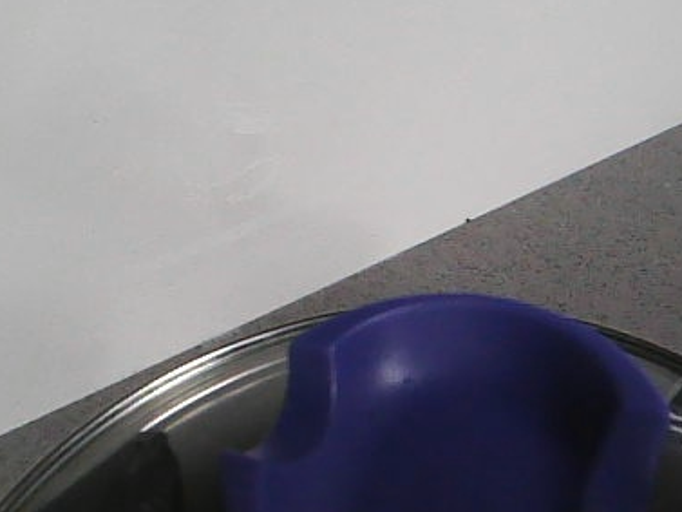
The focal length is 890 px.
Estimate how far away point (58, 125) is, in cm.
33.8
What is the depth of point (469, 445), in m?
0.130
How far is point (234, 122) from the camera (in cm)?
38.7
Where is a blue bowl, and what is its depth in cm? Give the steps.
Position in the image: (445, 494)
Edges: (225, 457), (649, 488)
Apparent size = √((649 − 225)² + (488 − 457)²) = 425 px
Actual size ≈ 5.5 cm
Distance = focal length × actual size ÷ apparent size = 890 × 5.5 ÷ 425 = 11.5 cm
